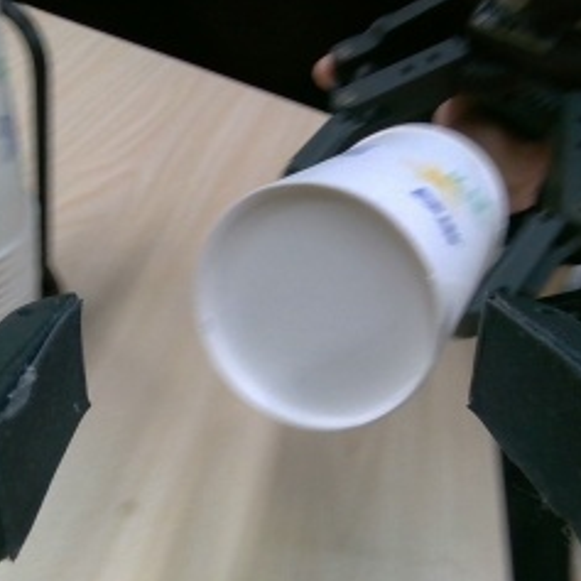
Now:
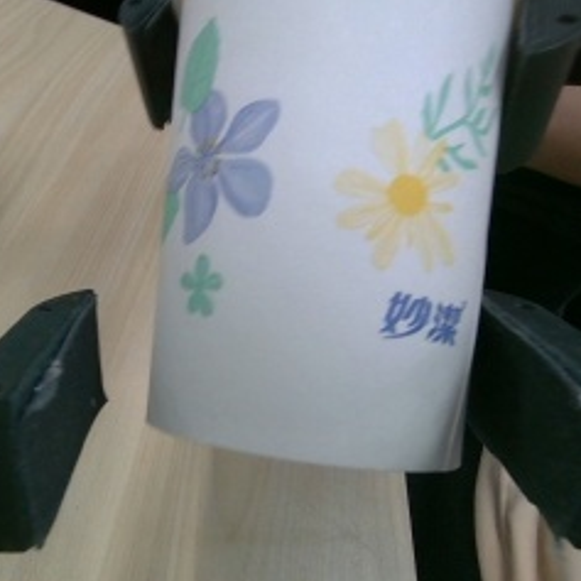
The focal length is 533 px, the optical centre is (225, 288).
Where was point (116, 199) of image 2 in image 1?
hidden
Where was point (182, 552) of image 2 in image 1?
[300, 554]
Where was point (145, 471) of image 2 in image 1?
[269, 482]
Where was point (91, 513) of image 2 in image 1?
[225, 512]
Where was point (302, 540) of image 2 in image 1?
[405, 558]
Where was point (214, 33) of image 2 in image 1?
moved
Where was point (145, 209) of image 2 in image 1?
hidden
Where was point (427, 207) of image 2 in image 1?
moved
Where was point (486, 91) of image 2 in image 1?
moved
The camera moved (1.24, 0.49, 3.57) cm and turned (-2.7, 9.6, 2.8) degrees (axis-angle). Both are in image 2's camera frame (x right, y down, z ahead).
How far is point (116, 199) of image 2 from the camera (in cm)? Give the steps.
In image 1: hidden, so can't triangulate
Depth ≈ 28.2 cm
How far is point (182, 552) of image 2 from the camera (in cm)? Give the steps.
In image 1: (300, 554)
Lens distortion: small
With the camera's turn undone = (300, 554) rotated by (2.7, -9.6, -2.8) degrees = (221, 519)
Disparity in x = 221 - 182 = 39 px
Pixels from centre = 221 - 225 = -4 px
Depth = (focal length × move right - pixels from centre × move ahead) / disparity = (533 × 1.24 - (-4) × 3.57) / 39 = (660.92 - (-14.28)) / 39 = 675.2 / 39 = 17.3 cm
